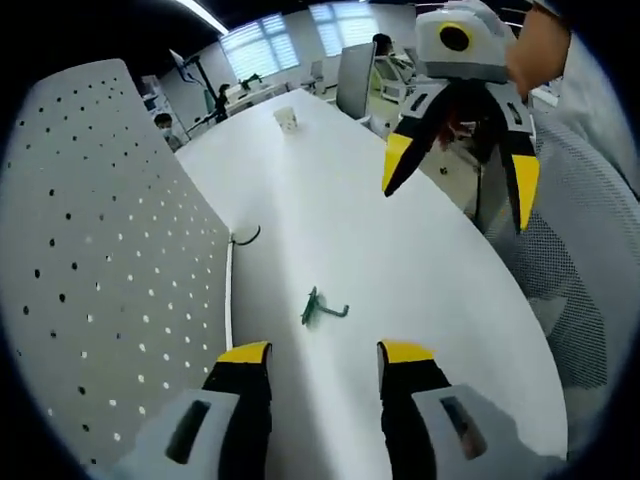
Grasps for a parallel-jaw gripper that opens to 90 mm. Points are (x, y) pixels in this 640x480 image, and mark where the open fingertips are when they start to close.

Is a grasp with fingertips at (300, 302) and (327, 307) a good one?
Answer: Yes

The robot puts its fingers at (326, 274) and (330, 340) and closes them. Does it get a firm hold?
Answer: No

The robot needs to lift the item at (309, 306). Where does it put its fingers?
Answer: [[301, 331], [322, 287]]

